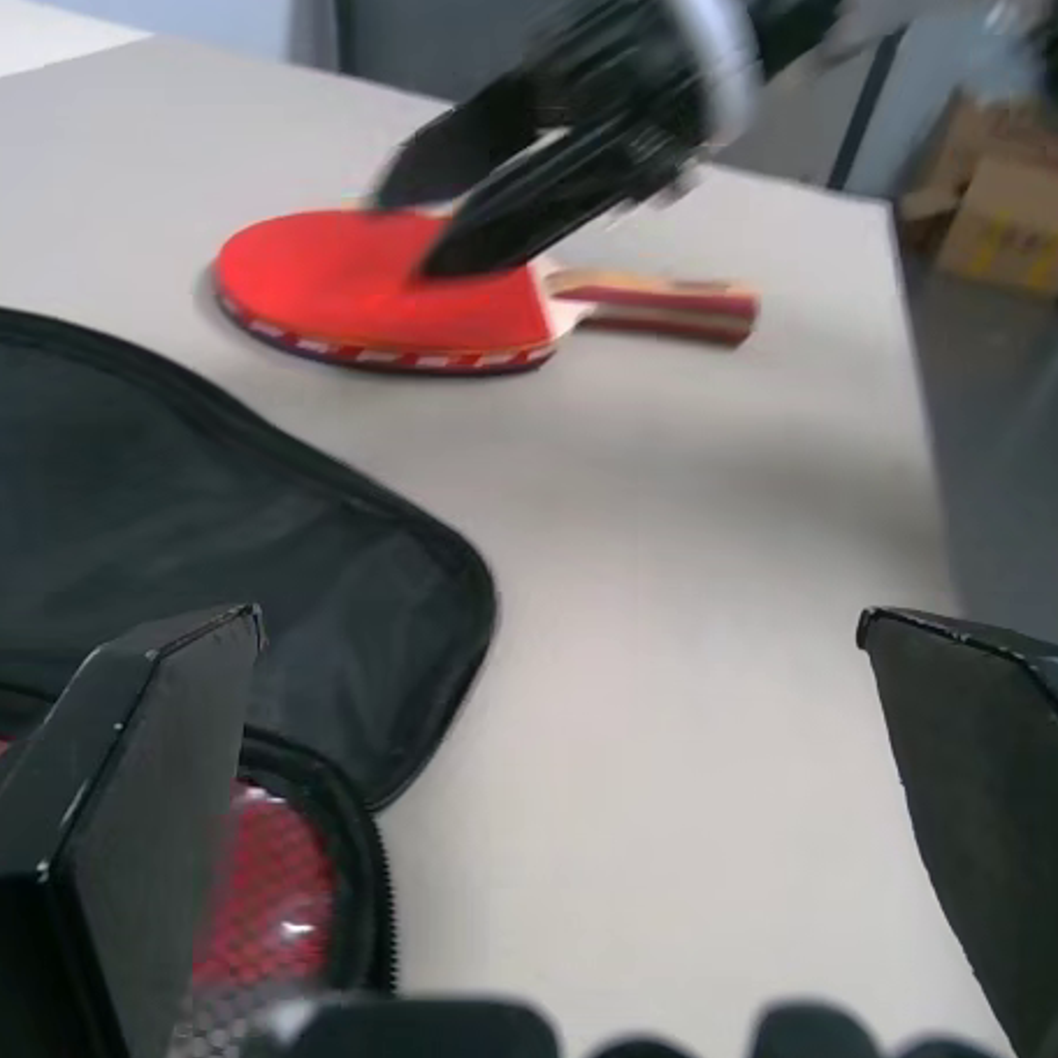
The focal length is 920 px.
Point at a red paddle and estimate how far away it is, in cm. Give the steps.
Position in the image: (425, 328)
Edges: (215, 283), (758, 310)
Apparent size = √((758 - 215)² + (310 - 283)²) = 544 px
Real size ≈ 24.8 cm
Distance from the camera = focal length × real size / apparent size = 920 × 24.8 / 544 = 41.9 cm
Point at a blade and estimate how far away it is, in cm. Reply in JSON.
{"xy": [455, 149], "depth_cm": 31.9}
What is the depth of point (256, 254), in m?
0.42
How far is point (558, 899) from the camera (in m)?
0.21
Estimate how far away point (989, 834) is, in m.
0.08
